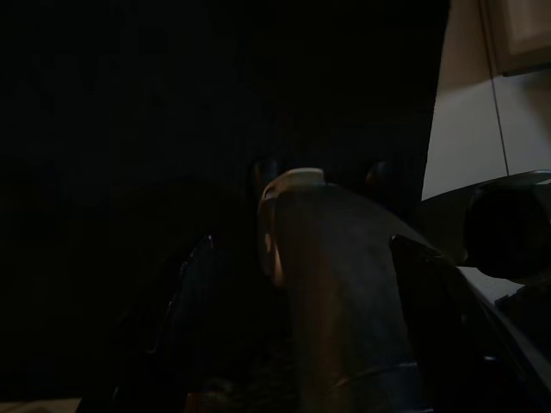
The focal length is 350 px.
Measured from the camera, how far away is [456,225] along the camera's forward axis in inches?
14.00

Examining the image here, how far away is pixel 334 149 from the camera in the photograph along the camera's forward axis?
623 millimetres

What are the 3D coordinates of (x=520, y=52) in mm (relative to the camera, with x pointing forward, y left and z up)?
(638, -460, 294)

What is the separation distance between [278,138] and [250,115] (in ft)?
0.20

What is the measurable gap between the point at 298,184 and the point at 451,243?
18.2 cm

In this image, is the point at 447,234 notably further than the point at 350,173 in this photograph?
No

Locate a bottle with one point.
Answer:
(343, 292)

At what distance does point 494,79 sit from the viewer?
0.67 meters

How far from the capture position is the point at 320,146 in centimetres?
61.5

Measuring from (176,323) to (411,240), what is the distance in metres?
0.07

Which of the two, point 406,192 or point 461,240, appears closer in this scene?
point 461,240

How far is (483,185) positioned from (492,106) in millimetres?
468

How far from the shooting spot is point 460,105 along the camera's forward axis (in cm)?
66.8

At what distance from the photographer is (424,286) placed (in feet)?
0.29

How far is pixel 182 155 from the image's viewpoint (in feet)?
1.91

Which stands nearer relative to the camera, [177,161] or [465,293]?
[465,293]

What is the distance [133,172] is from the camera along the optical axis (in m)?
0.57

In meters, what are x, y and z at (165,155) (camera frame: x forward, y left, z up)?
(0.576, 0.185, 0.090)
